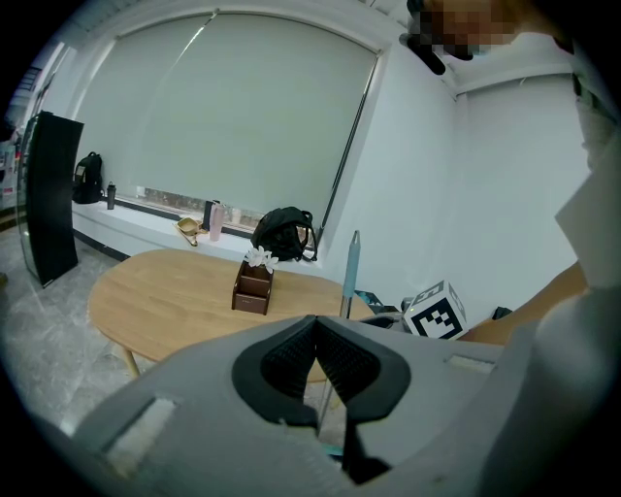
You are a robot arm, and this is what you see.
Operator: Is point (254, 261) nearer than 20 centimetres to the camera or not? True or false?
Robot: False.
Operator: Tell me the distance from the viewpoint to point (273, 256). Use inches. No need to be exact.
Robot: Approx. 35 inches.
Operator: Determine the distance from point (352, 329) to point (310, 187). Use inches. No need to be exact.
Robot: Approx. 44 inches.
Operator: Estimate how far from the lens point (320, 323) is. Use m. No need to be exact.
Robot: Approx. 0.10 metres.
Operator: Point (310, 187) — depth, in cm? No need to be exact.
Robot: Approx. 108 centimetres.
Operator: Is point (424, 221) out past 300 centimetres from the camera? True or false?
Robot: False.
